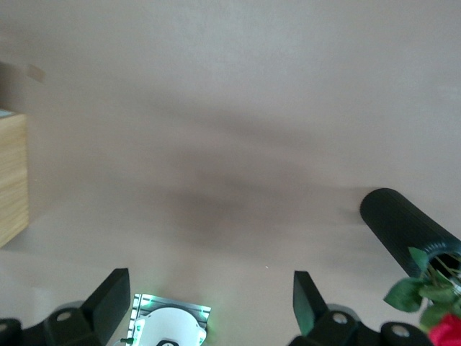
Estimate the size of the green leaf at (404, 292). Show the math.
Physical size ≈ 4.6 cm
Edges: (399, 310), (410, 277)
Size in the image = √((410 − 399)² + (310 − 277)²) = 35 px
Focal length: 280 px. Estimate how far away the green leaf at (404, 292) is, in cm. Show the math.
Distance from the camera = focal length × physical size / size in the image = 280 × 4.6 / 35 = 36.8 cm
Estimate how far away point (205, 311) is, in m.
0.719
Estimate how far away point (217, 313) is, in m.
0.722
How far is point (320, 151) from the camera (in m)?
0.561
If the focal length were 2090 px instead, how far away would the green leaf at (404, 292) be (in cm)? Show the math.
Distance from the camera = focal length × physical size / size in the image = 2090 × 4.6 / 35 = 274.7 cm
